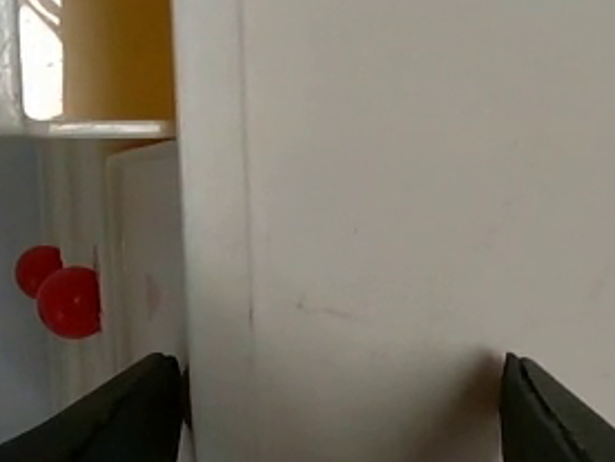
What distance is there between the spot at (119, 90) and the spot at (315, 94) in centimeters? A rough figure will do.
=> 3 centimetres.
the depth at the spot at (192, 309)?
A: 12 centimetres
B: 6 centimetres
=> A
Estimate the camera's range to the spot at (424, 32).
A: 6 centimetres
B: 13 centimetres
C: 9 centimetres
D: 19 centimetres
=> B
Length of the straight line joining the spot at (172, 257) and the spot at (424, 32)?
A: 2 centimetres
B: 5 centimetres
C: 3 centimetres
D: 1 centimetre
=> B
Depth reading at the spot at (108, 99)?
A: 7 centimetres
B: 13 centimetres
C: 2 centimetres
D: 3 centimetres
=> B
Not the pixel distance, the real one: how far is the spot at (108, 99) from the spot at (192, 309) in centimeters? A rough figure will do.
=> 3 centimetres.
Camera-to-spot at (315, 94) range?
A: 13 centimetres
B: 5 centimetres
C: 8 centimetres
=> A
